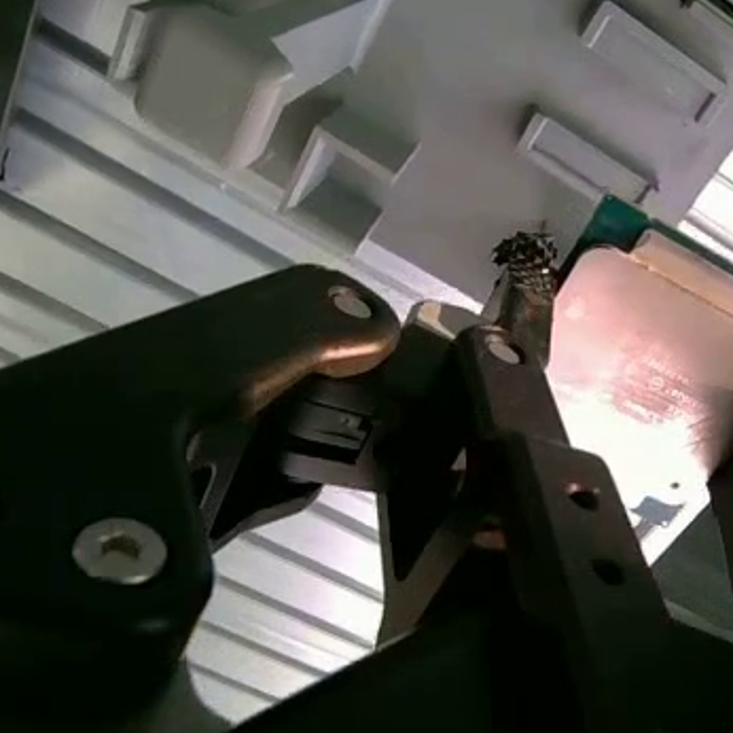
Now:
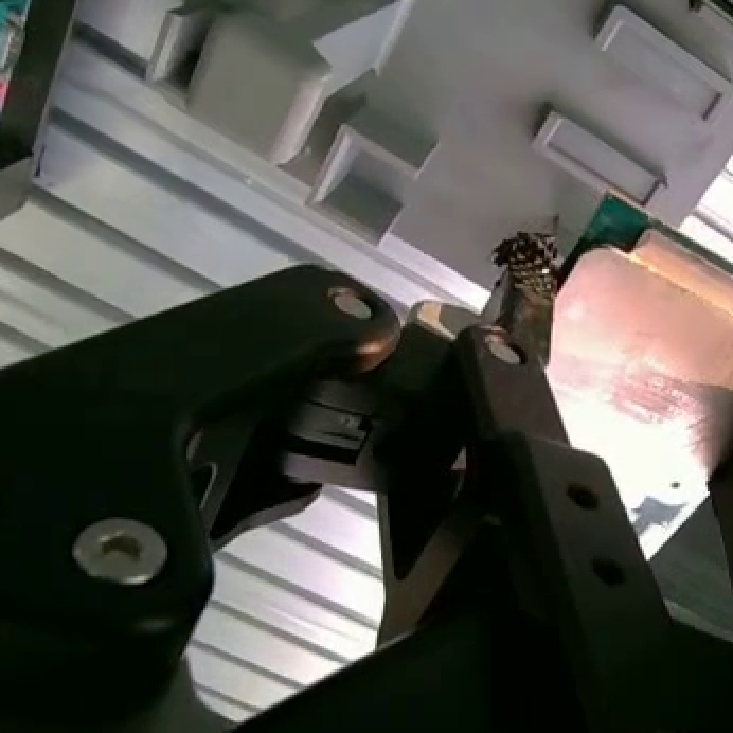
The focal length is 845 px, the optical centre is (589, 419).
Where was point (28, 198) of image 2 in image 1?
out of view
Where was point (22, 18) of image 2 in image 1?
out of view
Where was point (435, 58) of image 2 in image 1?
[415, 56]
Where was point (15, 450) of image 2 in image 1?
on the gripper
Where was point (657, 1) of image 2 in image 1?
out of view
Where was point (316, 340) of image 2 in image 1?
on the gripper
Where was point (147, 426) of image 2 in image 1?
on the gripper
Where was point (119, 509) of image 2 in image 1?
on the gripper
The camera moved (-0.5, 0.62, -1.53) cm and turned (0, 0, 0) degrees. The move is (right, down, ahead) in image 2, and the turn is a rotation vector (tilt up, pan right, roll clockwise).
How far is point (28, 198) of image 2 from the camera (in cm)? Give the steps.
Same point in image 1: out of view, so can't triangulate
Estimated depth ≈ 37.8 cm
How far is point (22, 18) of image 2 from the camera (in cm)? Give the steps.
Same point in image 1: out of view, so can't triangulate
Estimated depth ≈ 31.3 cm
